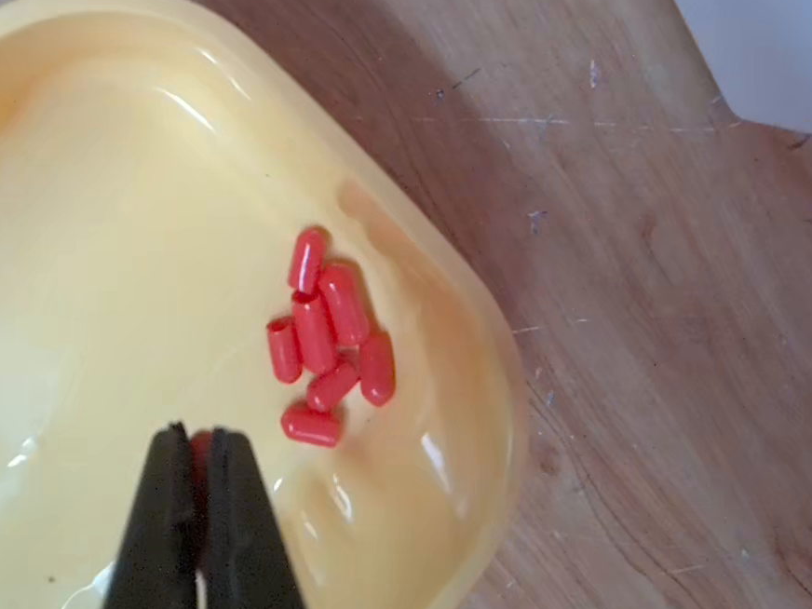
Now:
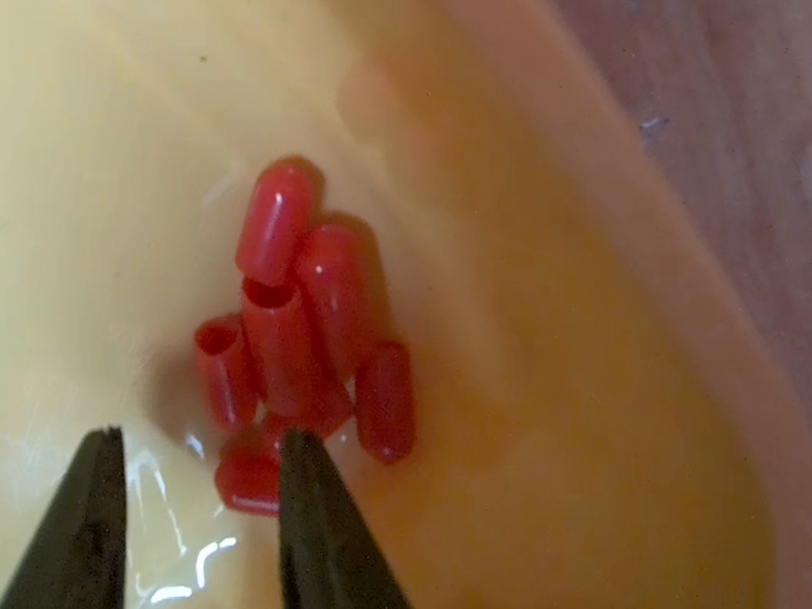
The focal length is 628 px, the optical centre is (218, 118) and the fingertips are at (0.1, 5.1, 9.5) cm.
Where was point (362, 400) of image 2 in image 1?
[361, 368]
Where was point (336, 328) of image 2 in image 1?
[342, 324]
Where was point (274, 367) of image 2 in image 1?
[312, 347]
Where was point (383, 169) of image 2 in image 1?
[362, 232]
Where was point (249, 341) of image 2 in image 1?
[297, 331]
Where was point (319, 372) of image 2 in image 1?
[336, 351]
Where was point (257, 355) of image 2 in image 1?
[302, 341]
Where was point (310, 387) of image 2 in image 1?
[332, 361]
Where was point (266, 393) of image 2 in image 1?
[308, 364]
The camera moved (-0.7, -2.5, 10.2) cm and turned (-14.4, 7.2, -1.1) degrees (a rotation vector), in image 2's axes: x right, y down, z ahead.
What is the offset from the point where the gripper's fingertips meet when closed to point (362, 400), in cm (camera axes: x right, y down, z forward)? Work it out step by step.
In image 1: (361, 368)
Lens distortion: small
With the camera's turn undone = (361, 368) rotated by (14.4, -7.2, 1.1) degrees = (270, 197)
Disparity in y = 197 - 400 = -203 px
Pixels from centre = 197 - 118 = 79 px
Depth = (focal length * move down - pixels from centre * move ahead) / disparity = (628 * (-2.5) - 79 * 10.2) / (-203) = (-1570 - 805.8) / (-203) = -2375.8 / (-203) = 11.7 cm
Right of the camera ~ 2.7 cm
Down from the camera ~ 4.9 cm
Offset = (right, down, depth) - fingertips = (2.7, 4.9, 11.7) - (0.1, 5.1, 9.5) = (2.6, -0.2, 2.2) cm
Would the fingertips close on that exact spot? no
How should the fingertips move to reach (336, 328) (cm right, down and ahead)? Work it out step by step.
In image 1: (342, 324)
Lens distortion: small
With the camera's turn undone = (342, 324) rotated by (14.4, -7.2, 1.1) degrees = (255, 159)
Disparity in y = 159 - 328 = -169 px
Pixels from centre = 159 - 118 = 41 px
Depth = (focal length * move down - pixels from centre * move ahead) / disparity = (628 * (-2.5) - 41 * 10.2) / (-169) = (-1570 - 418.2) / (-169) = -1988.2 / (-169) = 11.8 cm
Right of the camera ~ 2.2 cm
Down from the camera ~ 3.7 cm
Offset = (right, down, depth) - fingertips = (2.2, 3.7, 11.8) - (0.1, 5.1, 9.5) = (2.1, -1.4, 2.3) cm
Would the fingertips close on that exact spot? no
